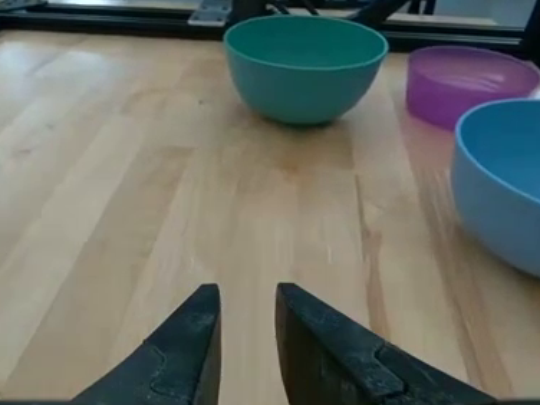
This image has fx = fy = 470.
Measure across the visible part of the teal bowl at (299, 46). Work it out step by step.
Actual size: about 12.4 cm
Edge pixels: (230, 70), (378, 70)
Size in the image = 378 - 230 = 148 px
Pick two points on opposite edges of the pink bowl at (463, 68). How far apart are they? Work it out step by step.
Actual size: about 11.3 cm
Edge pixels: (407, 88), (534, 88)
Size in the image = 534 - 407 = 127 px
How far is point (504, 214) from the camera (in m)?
0.253
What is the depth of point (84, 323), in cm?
26.6
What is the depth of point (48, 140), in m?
0.426
